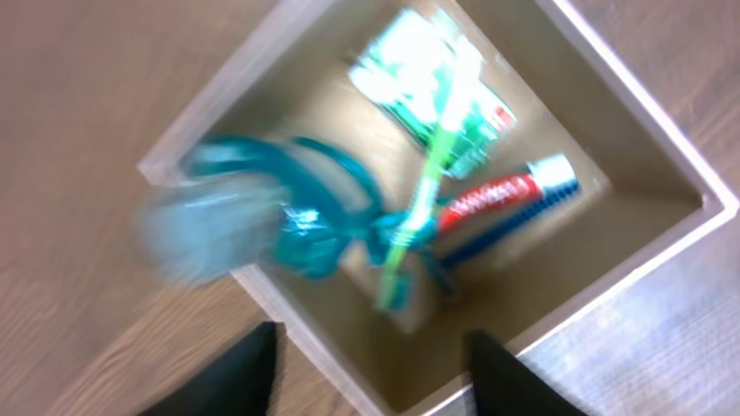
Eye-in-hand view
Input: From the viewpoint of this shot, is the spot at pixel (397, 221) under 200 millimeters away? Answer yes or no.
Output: no
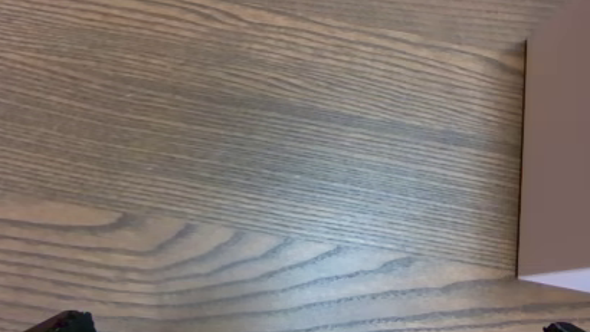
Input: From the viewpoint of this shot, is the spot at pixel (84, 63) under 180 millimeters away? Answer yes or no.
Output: no
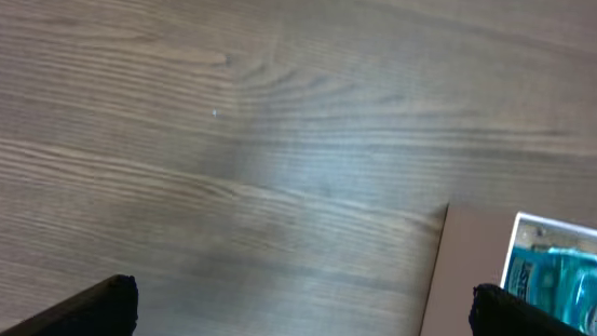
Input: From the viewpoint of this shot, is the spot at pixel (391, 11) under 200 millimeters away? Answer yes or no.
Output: no
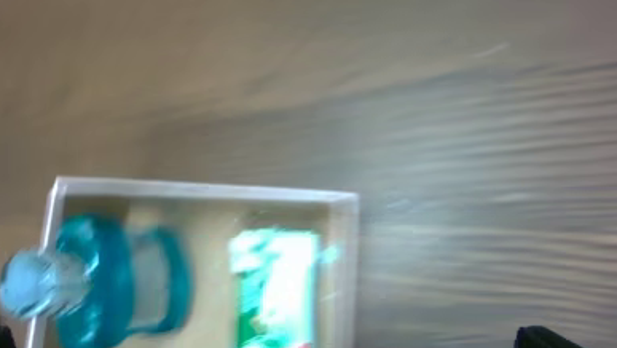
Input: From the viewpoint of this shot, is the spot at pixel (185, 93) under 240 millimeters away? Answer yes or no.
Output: no
